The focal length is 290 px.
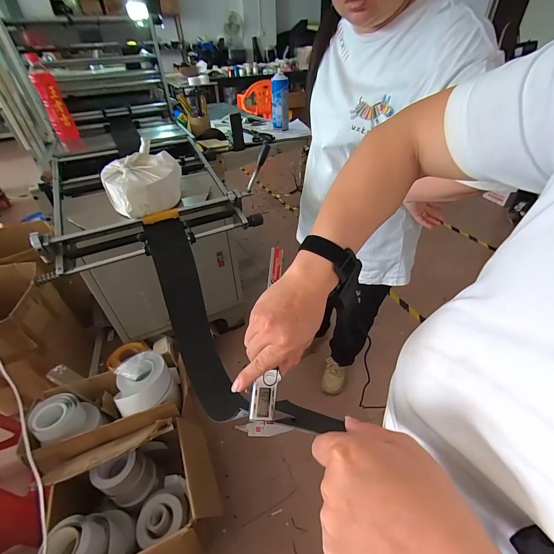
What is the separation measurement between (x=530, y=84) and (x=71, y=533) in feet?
3.87

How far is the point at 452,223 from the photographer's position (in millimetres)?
2216

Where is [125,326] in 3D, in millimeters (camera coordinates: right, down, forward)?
(-639, 208, 1208)

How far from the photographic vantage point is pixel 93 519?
0.78 metres

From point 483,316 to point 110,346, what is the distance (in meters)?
1.75

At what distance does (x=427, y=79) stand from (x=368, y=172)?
33.5 centimetres

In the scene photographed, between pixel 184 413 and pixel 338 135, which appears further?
pixel 184 413

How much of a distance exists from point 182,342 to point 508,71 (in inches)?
25.40

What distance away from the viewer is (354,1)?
477 millimetres

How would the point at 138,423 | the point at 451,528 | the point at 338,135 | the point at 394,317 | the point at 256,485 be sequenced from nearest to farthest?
the point at 451,528, the point at 338,135, the point at 138,423, the point at 256,485, the point at 394,317

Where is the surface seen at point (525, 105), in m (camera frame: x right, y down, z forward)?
(0.213, -0.147, 0.246)

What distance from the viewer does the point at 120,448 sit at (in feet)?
2.63

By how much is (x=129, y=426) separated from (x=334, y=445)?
929 mm

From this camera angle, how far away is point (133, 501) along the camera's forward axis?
0.90 meters

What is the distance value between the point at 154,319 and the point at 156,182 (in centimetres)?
81.2

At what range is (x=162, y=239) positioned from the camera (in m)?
0.62

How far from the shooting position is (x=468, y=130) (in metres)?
0.28

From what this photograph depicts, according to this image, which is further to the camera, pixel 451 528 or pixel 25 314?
pixel 25 314

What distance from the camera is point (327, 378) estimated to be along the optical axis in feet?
4.24

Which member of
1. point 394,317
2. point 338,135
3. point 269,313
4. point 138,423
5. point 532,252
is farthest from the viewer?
point 394,317

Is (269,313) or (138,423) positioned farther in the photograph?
(138,423)

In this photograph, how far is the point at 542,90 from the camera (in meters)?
0.23

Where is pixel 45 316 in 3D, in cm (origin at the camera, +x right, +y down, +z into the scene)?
(-95.2, 16.4, 117.7)
